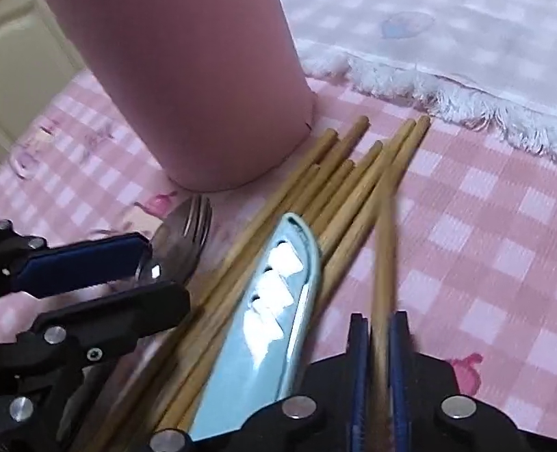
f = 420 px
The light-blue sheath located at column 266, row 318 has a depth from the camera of 5.3 inches.
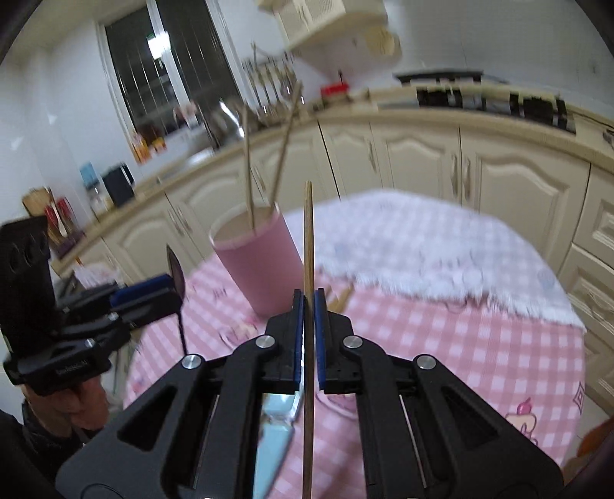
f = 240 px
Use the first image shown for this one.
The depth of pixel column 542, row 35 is 6.8 inches.
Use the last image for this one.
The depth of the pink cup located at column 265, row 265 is 8.9 inches.
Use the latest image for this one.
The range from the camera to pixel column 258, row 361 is 2.8 inches.
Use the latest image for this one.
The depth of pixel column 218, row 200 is 43.4 inches.
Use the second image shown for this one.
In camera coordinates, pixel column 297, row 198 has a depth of 51.3 inches.
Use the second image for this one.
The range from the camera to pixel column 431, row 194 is 30.3 inches.
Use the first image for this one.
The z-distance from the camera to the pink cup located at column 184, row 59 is 5.2 inches.
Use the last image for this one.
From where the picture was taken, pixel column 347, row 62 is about 55.2 inches away.
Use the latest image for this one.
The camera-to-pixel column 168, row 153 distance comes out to 53.8 inches.
